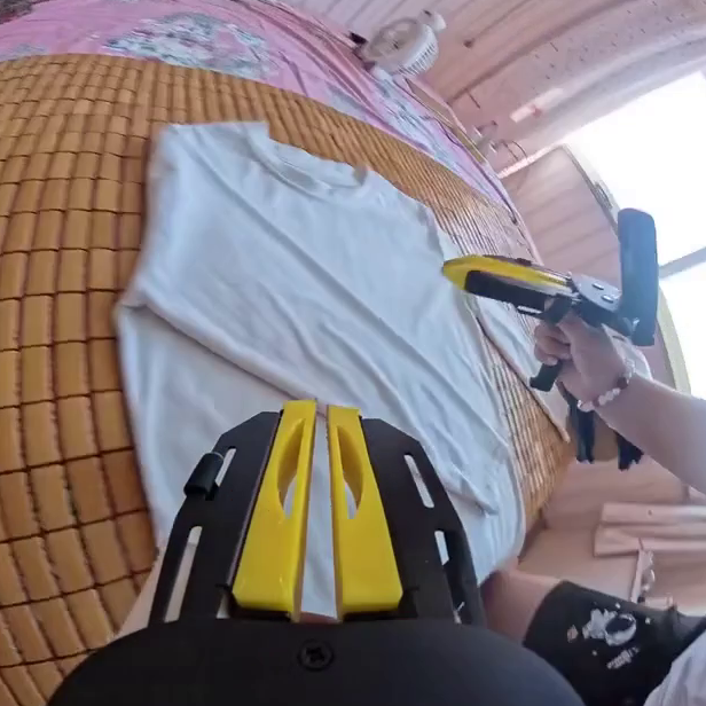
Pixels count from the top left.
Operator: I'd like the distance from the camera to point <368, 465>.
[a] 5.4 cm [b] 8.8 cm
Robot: [b]
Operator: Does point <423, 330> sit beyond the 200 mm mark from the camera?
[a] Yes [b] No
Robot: [a]
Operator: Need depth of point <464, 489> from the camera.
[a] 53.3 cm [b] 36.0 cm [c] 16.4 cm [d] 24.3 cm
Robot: [b]
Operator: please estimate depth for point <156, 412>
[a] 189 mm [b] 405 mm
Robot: [a]
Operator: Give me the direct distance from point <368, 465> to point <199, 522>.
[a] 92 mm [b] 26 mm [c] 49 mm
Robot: [c]
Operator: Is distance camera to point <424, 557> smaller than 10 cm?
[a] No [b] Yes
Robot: [b]
